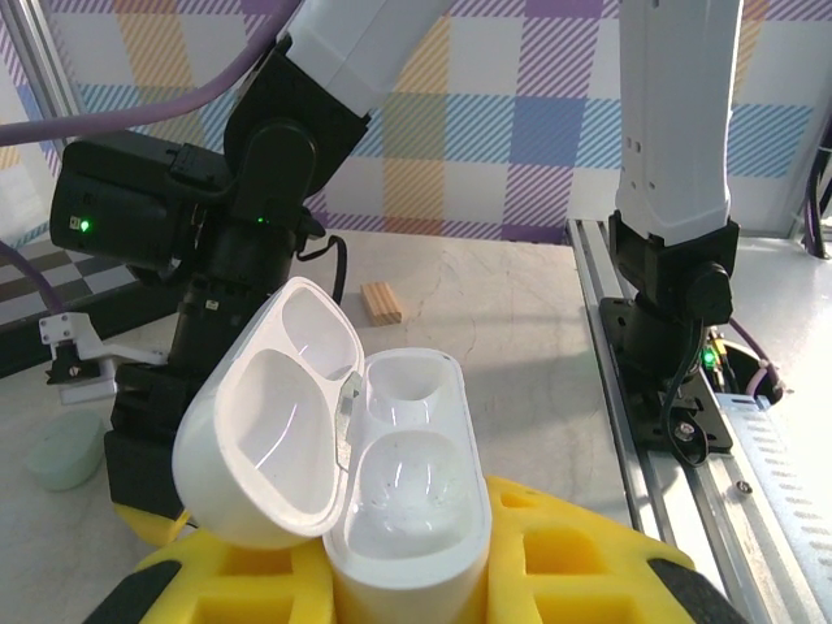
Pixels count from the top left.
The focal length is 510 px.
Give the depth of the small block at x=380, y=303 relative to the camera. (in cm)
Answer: around 51.9 cm
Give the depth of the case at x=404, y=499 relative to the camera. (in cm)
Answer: around 6.5 cm
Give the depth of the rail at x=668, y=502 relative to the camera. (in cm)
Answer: around 34.5 cm
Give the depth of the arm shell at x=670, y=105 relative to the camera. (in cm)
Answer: around 29.7 cm
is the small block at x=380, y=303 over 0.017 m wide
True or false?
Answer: true
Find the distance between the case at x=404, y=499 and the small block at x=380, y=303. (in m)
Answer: around 0.457 m
